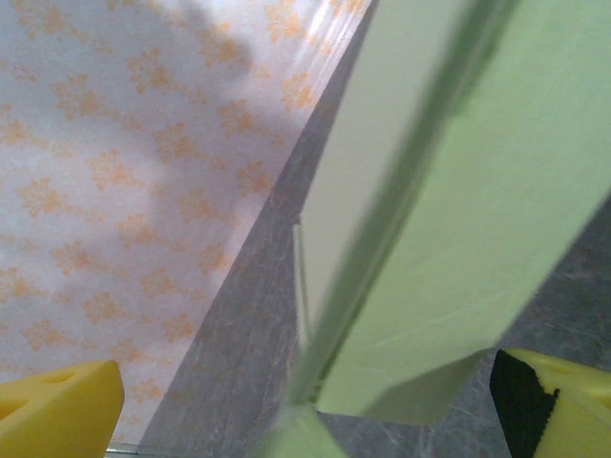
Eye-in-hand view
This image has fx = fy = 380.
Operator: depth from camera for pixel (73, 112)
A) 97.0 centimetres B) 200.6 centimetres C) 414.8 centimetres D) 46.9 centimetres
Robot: D
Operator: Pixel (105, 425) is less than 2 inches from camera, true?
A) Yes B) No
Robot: B
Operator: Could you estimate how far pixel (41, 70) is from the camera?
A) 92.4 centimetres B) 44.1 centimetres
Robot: B
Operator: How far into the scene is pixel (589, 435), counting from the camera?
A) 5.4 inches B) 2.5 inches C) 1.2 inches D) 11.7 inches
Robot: B
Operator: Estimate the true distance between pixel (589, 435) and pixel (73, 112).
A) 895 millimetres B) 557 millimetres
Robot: B
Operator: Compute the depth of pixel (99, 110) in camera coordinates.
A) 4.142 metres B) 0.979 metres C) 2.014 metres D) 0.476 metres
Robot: D
